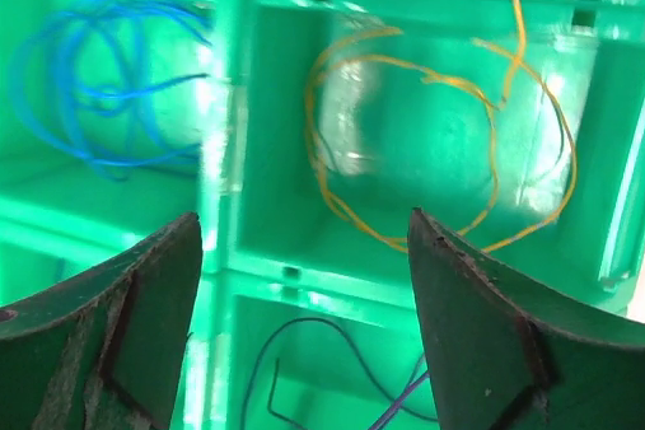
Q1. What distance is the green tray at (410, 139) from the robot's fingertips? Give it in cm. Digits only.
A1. 12.4

